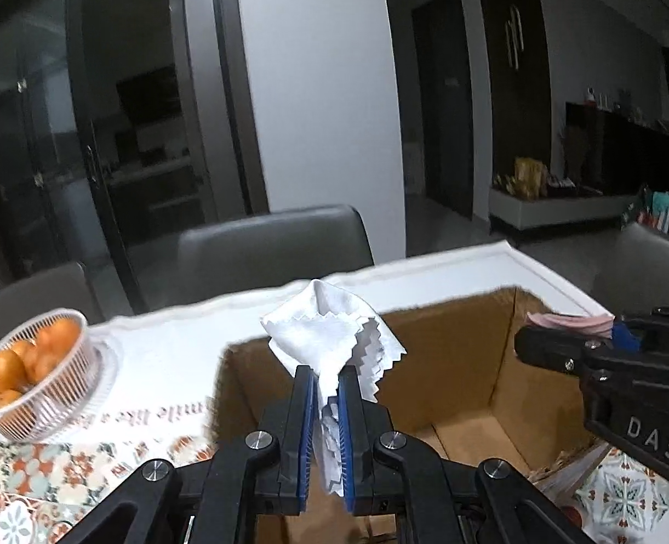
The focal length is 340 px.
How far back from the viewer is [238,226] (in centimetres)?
60.5

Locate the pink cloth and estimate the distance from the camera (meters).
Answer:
(570, 322), 0.127 meters

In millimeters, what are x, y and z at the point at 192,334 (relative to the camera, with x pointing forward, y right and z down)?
(487, -222, 96)

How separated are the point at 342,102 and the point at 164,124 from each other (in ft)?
8.279

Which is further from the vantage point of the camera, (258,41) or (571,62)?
(571,62)

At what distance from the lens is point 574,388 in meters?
0.181

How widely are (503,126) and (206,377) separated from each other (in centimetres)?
260.1

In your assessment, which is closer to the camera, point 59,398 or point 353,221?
point 59,398

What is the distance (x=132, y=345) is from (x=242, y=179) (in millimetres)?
985

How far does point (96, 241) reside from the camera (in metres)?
1.395

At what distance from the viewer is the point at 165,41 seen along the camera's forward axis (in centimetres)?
239.6

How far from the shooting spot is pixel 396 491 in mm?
64

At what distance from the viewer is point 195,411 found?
34.7cm

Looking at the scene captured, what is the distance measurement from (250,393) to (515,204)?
235.1 cm

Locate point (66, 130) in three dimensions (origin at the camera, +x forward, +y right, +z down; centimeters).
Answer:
(214.1, -241.9, -133.6)

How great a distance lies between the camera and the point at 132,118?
2.704 metres

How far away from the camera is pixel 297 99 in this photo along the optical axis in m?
1.179

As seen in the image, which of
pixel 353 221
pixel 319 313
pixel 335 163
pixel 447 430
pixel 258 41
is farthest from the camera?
pixel 335 163

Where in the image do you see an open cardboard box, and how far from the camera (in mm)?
(455, 378), 268 mm
